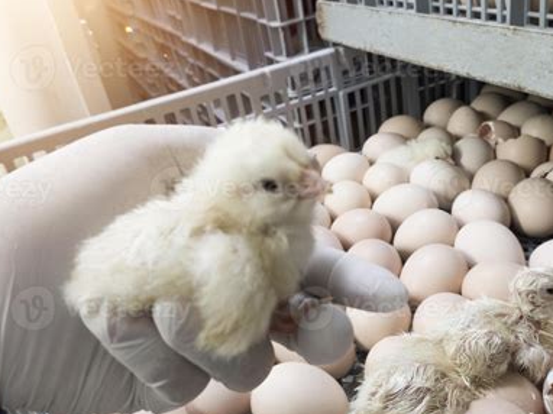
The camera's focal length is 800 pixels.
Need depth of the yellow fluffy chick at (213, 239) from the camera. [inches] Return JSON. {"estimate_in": 9.7}
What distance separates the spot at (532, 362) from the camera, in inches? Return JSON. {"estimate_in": 14.4}
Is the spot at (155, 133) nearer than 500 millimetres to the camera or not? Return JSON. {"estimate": true}
